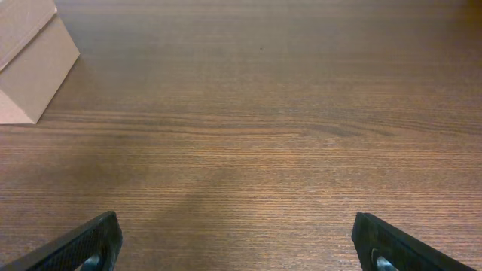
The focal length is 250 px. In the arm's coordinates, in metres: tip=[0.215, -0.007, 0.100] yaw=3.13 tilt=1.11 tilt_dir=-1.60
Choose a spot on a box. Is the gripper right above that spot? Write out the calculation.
Box: pixel (39, 52)
Spot straight below the gripper: below the picture
Error right in the picture: about -0.224 m
Error up in the picture: about 0.209 m
Picture right, in the arm's axes = (cos(yaw), sin(yaw)) = (cos(3.13), sin(3.13)) = (-1.000, 0.012)
Picture up, in the arm's axes = (-sin(yaw), cos(yaw)) = (-0.012, -1.000)
Move = error right * picture right + error up * picture up = -0.224 * (-1.000, 0.012) + 0.209 * (-0.012, -1.000) = (0.221, -0.212) m
New position = tip + move = (0.215, -0.007) + (0.221, -0.212) = (0.436, -0.219) m
Length of the move = sqrt(0.221^2 + (-0.212)^2) = 0.306 m
Lined up (within 0.02 m)? 0.306 >= 0.02, so no
